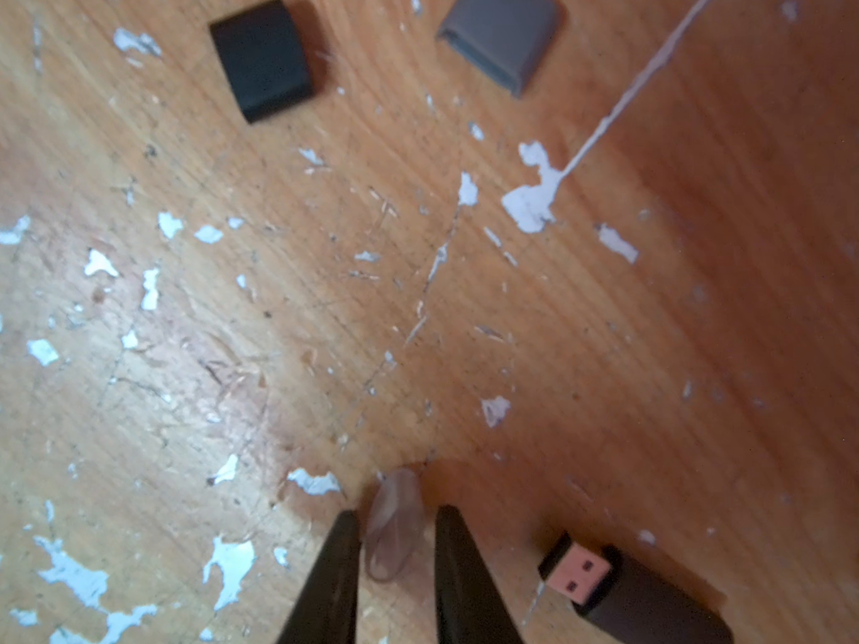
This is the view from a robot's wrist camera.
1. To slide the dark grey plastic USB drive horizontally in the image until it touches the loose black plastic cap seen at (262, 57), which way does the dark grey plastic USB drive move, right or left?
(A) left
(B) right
(A)
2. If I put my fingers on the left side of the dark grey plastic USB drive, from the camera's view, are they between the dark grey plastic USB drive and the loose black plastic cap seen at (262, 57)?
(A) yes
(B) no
(A)
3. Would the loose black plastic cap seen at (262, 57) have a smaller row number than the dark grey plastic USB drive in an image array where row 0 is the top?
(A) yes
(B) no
(A)
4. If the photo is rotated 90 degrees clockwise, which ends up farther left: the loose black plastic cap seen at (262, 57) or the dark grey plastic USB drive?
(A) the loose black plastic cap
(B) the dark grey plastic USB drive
(B)
